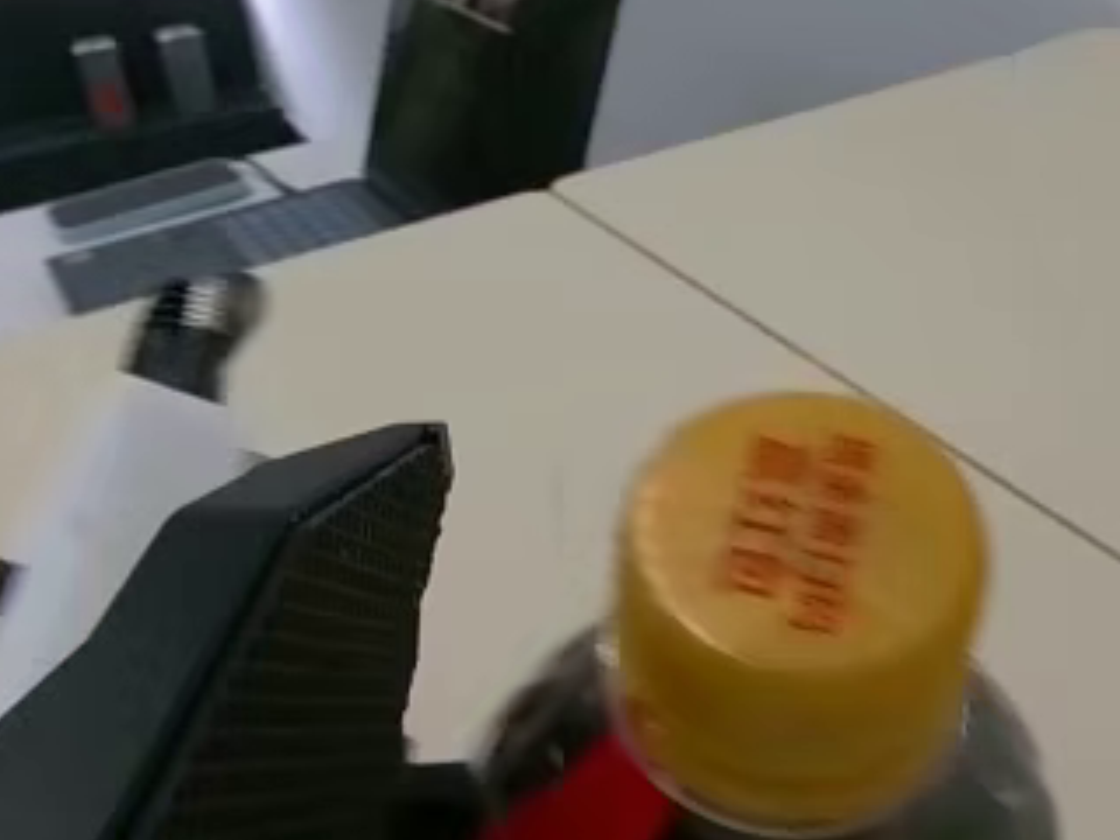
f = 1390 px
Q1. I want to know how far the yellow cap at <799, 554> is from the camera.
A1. Its depth is about 9.5 centimeters.

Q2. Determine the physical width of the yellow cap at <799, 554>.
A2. Approximately 2.5 centimeters.

